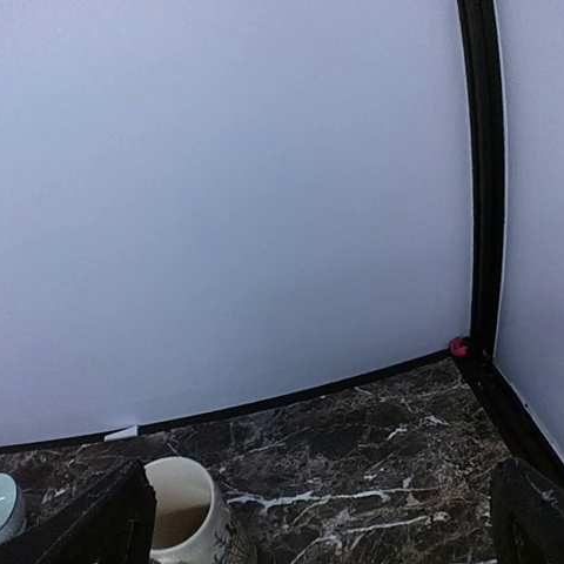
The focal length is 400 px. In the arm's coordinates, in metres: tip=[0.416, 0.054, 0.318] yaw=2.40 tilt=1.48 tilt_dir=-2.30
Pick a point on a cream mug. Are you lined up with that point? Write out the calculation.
Cream mug: at (193, 508)
Where the gripper would land, going straight down: below the image
Error right in the image ≈ -0.158 m
Error up in the image ≈ 0.113 m
Image right, in the arm's axes = (cos(yaw), sin(yaw)) = (cos(2.40), sin(2.40)) = (-0.737, 0.675)
Image up, in the arm's axes = (-sin(yaw), cos(yaw)) = (-0.675, -0.737)
Move = error right × image right + error up × image up = -0.158 × (-0.737, 0.675) + 0.113 × (-0.675, -0.737) = (0.040, -0.190) m
New position = tip + move = (0.416, 0.054) + (0.040, -0.190) = (0.456, -0.136) m
Distance to move = √(0.040² + (-0.190)²) = 0.194 m
Lined up (within 0.02 m)? 0.194 ≥ 0.02, so no
